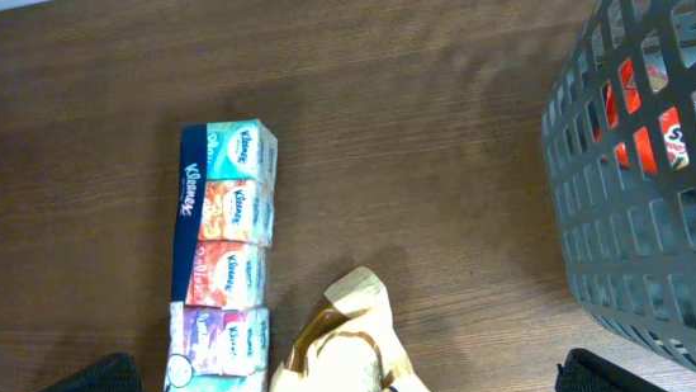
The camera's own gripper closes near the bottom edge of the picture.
Query: What is the current distance between the fingertips and the beige snack wrapper at (346, 379)? (in mm) Tell me briefly.
Result: Around 261 mm to the beige snack wrapper at (346, 379).
Query: How far does the arm still need to advance before the fingertips are even with the multicolour tissue pack at (225, 220)? (in mm) Tell me briefly.
Result: About 238 mm.
Query: Estimate how far the multicolour tissue pack at (225, 220) sits to the left or right of the gripper tips. (in mm) Tell me briefly.
Result: 112 mm left.
